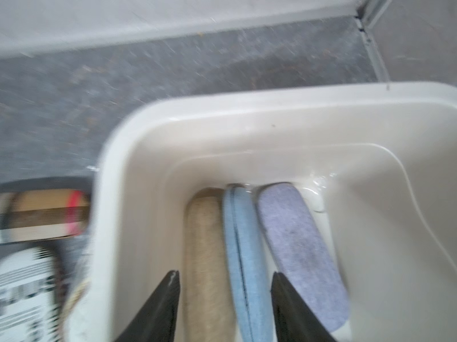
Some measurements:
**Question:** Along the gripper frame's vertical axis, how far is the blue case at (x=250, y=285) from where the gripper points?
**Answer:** It's 9.0cm down in the gripper's frame.

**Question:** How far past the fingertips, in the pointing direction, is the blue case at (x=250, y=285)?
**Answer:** 5.9cm from the fingertips.

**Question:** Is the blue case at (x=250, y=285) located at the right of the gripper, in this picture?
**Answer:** yes

